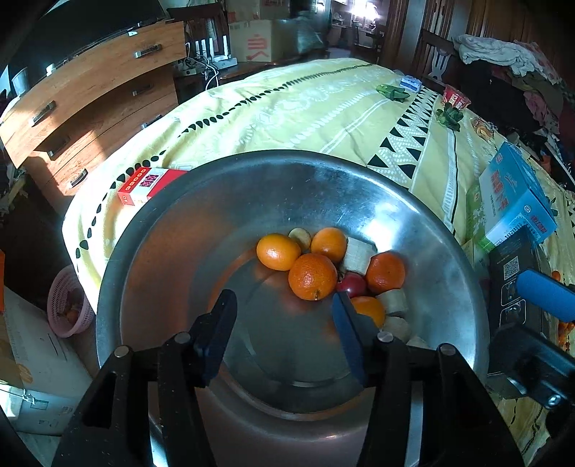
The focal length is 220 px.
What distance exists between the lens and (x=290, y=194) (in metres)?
0.214

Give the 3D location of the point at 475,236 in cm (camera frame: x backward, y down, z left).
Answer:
(-23.9, -0.4, -28.0)

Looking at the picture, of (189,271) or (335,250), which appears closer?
(189,271)

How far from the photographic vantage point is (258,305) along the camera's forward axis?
0.189m

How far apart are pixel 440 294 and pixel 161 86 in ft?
3.803

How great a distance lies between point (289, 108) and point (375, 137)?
0.612 feet

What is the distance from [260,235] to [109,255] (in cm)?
17.4

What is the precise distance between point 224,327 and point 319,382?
11.5 cm

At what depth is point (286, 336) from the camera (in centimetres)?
17.5

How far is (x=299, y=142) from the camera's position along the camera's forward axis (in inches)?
13.19

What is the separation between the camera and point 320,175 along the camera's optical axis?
8.30 inches

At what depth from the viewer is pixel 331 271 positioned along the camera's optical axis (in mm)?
182

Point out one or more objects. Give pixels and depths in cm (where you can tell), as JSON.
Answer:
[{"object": "red apple", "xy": [351, 285], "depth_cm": 18.9}, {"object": "large steel bowl", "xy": [187, 230], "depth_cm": 16.0}, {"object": "red box", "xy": [144, 184], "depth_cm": 22.4}, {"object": "wooden dresser", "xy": [90, 93]}]

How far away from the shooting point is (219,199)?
0.179m

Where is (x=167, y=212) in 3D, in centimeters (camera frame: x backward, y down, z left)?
(-14.3, -2.0, 8.7)

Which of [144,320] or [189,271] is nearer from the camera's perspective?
[144,320]

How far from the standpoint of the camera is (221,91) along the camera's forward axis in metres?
0.434

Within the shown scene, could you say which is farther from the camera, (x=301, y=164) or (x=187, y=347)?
(x=301, y=164)
